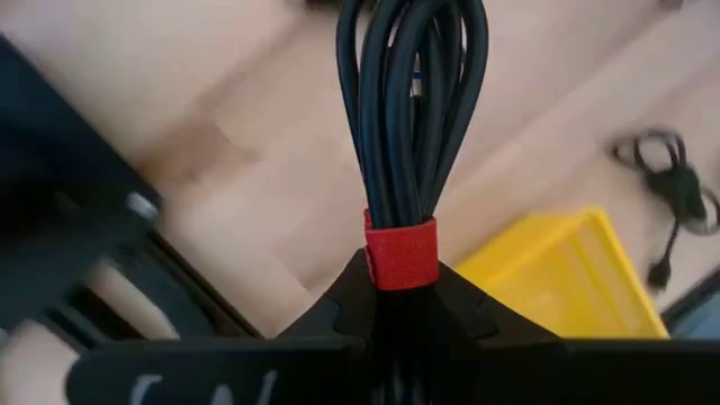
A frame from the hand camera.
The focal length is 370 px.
Prompt: So which is further, the point at x=153, y=278 or the point at x=334, y=246?
Response: the point at x=334, y=246

Prompt: What's the depth to the point at x=667, y=91?
Response: 262 millimeters

Prompt: At what distance from the camera does the point at x=482, y=215 appear?
Response: 259 millimeters

Prompt: Where along the depth axis is the point at x=180, y=222, counting from the camera?
Response: 226 millimeters

Prompt: Give me the range from the camera to the point at x=41, y=336.
Response: 216 millimeters

